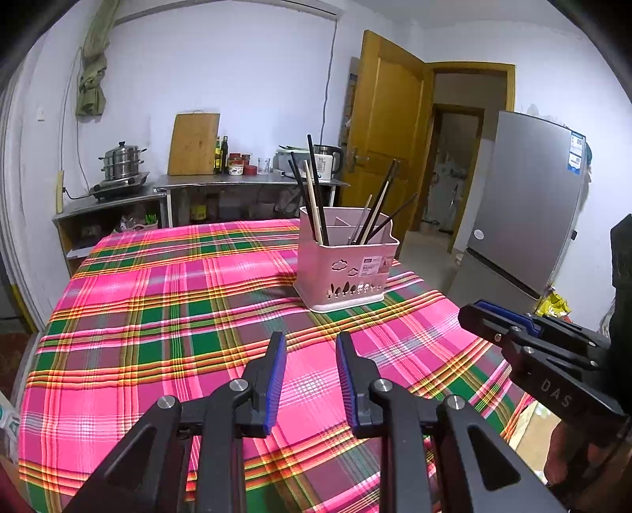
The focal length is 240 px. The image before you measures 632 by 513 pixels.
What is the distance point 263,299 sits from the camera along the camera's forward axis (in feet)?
1.24

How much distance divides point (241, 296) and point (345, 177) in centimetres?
142.3

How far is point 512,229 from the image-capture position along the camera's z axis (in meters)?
0.81

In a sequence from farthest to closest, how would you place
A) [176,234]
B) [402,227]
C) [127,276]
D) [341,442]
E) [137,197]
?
[402,227] > [137,197] > [176,234] > [127,276] > [341,442]

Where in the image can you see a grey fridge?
(525,205)

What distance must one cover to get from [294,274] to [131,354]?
315 millimetres

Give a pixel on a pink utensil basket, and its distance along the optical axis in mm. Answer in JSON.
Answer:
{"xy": [348, 268], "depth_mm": 353}

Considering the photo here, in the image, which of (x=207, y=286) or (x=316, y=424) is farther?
(x=207, y=286)

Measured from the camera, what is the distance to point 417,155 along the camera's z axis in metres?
1.77

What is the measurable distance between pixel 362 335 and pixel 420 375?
0.10 meters

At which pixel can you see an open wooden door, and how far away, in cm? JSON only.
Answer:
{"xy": [383, 130], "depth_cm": 150.1}

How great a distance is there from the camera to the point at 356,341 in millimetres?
324

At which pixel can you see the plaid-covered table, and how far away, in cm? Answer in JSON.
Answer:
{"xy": [158, 316], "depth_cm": 30.3}

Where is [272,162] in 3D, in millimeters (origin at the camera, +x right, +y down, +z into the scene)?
(-298, -836, 1630)

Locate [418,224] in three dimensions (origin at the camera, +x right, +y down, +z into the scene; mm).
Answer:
(1553, -756, 3282)

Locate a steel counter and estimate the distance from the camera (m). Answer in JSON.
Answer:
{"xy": [245, 182], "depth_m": 1.210}

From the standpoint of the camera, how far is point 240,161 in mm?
1472

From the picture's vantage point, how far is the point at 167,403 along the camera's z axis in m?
0.06

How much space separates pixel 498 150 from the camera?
2.541 ft

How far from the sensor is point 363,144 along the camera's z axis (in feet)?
4.90

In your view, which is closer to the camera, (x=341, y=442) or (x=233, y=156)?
(x=341, y=442)

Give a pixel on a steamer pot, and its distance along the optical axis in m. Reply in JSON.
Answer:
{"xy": [123, 160], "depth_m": 0.910}

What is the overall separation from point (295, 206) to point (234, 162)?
556mm
